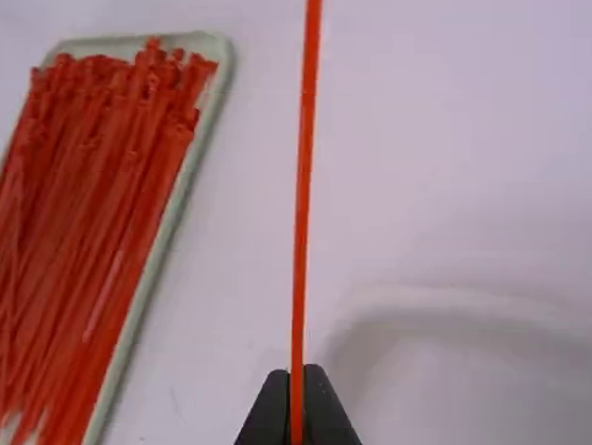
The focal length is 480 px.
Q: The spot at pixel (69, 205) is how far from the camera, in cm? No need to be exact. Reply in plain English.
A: In camera coordinates, the spot at pixel (69, 205) has a depth of 40 cm.
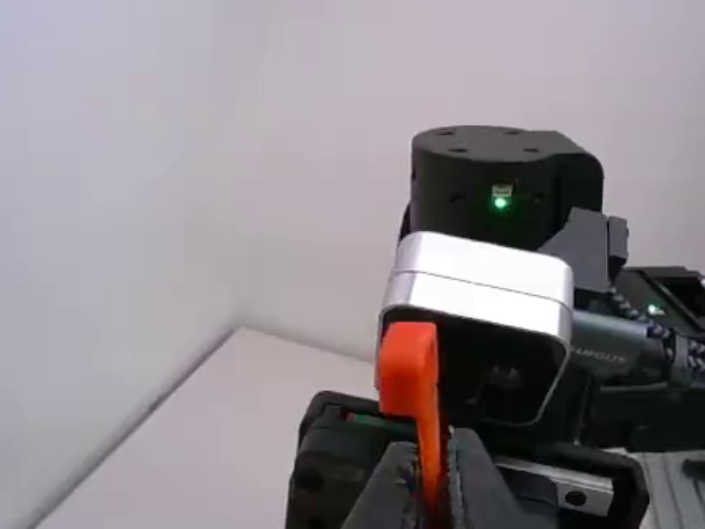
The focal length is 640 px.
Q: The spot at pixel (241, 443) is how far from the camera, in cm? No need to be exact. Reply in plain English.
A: In camera coordinates, the spot at pixel (241, 443) has a depth of 85 cm.
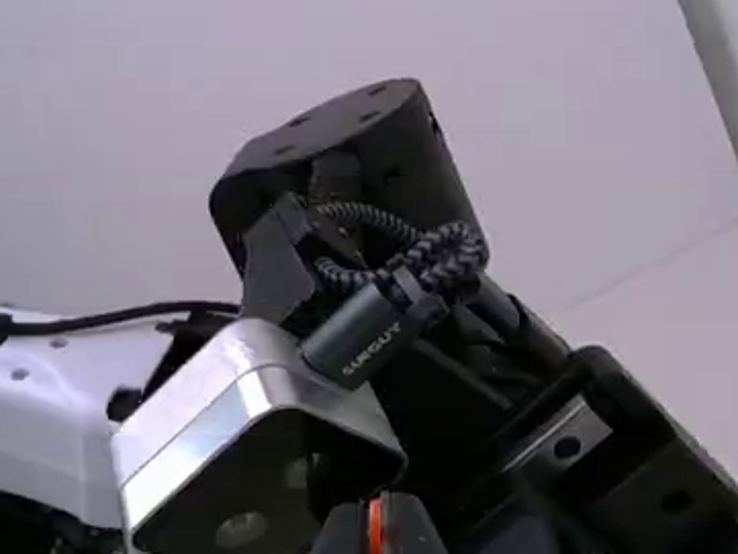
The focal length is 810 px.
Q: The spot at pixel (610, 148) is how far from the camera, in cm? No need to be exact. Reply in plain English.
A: In camera coordinates, the spot at pixel (610, 148) has a depth of 84 cm.
